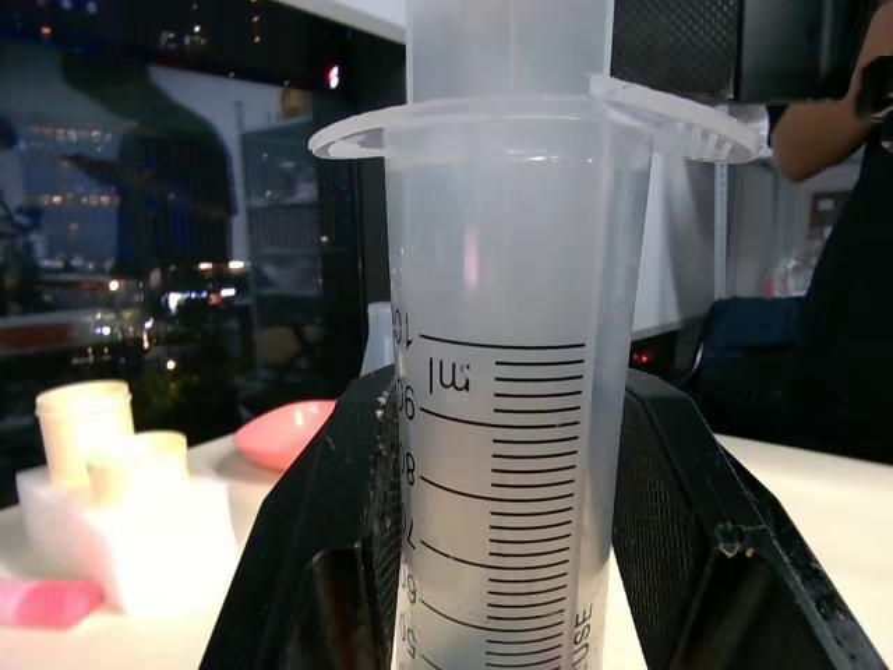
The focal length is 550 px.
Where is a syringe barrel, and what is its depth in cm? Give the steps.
Position in the image: (469, 48)
Edges: (408, 50), (606, 50)
Apparent size = 606 - 408 = 198 px
Physical size ≈ 2.7 cm
Distance = focal length × physical size / apparent size = 550 × 2.7 / 198 = 7.5 cm
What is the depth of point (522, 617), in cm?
7.9
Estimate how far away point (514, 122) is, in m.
0.066
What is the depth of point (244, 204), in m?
1.010
